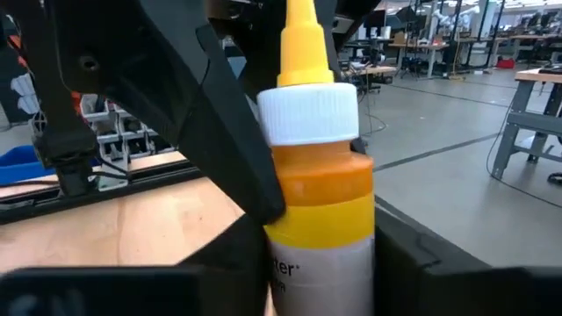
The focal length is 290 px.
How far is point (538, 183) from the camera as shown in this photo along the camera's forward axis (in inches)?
85.00

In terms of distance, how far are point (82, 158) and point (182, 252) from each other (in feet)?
0.898

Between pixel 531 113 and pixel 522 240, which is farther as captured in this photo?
pixel 531 113

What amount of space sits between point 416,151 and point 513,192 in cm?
87.4

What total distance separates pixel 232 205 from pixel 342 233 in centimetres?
45.3

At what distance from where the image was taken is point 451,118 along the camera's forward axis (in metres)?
3.710

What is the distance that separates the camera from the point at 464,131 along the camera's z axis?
127.11 inches

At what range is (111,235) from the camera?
0.440 meters

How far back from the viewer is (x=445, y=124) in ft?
11.390

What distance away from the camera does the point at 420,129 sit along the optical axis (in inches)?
131.60

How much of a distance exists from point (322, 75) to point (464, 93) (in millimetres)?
5826

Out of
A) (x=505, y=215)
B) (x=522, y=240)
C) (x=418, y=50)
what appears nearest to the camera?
(x=522, y=240)

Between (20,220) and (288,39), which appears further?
(20,220)

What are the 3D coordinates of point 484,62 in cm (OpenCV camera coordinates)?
(414.0, -197.9, 575.5)

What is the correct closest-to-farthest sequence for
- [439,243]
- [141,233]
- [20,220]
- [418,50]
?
[439,243] → [141,233] → [20,220] → [418,50]

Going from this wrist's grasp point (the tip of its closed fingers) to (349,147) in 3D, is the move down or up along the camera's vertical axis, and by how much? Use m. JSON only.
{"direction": "up", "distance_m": 0.022}

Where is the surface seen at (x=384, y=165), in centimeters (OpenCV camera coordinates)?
(90.4, 5.5, 251.5)

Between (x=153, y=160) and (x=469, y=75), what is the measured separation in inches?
277.46

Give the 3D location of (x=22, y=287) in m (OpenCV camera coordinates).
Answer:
(-0.032, 0.016, 0.035)

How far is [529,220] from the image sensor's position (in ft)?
5.750

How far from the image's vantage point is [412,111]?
158.15 inches

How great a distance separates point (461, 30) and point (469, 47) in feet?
1.441

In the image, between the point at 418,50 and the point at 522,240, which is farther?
the point at 418,50

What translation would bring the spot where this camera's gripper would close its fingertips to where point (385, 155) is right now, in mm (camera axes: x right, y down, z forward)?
(973, -52, 2603)

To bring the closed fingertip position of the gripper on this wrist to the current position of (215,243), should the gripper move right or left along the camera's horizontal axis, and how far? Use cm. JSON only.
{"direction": "left", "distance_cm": 2.7}

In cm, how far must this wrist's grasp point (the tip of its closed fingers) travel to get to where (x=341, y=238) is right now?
3.9

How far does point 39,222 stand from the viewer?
477 millimetres
